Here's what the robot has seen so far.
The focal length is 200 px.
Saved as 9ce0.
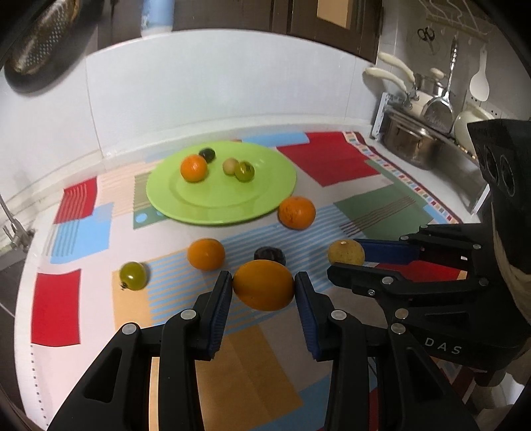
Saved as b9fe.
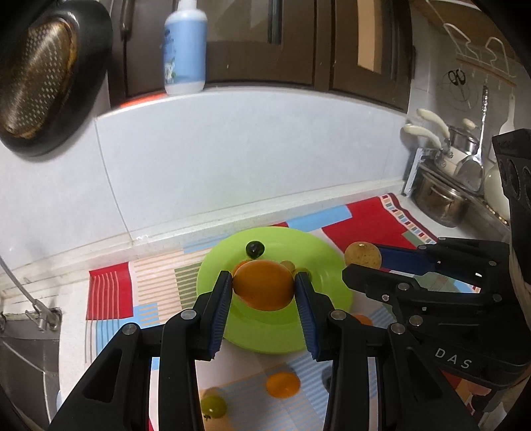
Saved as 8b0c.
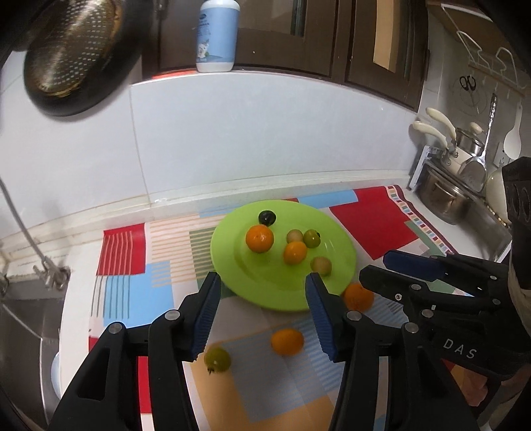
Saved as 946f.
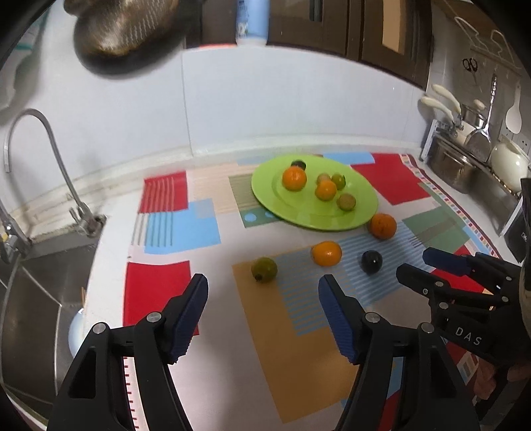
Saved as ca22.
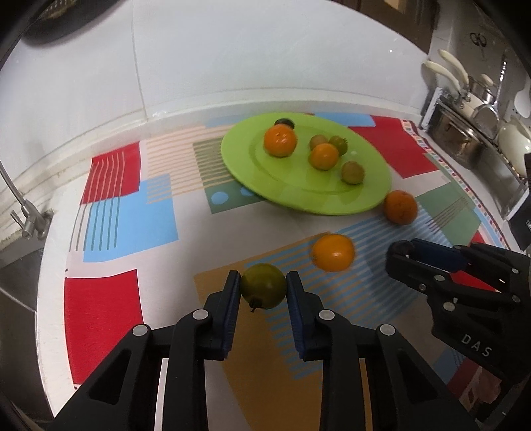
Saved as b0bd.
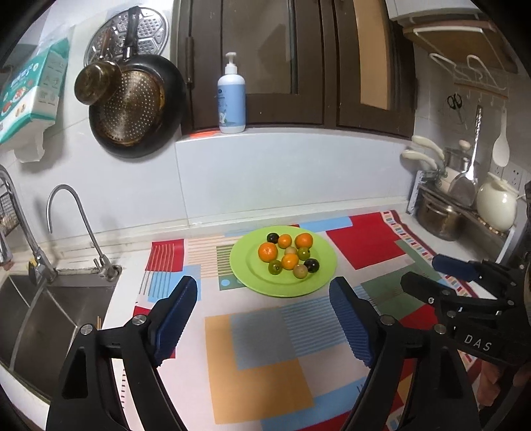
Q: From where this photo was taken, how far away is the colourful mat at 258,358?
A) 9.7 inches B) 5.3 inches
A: A) 9.7 inches
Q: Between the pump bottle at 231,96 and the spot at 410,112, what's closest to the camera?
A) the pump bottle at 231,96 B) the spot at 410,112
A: A) the pump bottle at 231,96
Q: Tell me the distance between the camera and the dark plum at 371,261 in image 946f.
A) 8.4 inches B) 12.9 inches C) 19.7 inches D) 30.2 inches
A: A) 8.4 inches
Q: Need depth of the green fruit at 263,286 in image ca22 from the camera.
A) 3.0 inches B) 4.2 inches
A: B) 4.2 inches
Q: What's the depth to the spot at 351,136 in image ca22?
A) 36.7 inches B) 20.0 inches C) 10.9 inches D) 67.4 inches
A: C) 10.9 inches
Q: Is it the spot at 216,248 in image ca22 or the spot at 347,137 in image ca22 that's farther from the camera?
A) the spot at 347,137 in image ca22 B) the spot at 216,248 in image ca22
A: A) the spot at 347,137 in image ca22
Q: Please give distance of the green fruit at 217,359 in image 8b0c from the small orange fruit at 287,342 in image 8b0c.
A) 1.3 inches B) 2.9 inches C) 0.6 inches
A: B) 2.9 inches
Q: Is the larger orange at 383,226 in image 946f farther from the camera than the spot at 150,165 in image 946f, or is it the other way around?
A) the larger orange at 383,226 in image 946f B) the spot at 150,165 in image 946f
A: B) the spot at 150,165 in image 946f
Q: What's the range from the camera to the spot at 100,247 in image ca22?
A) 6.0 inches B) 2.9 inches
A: A) 6.0 inches
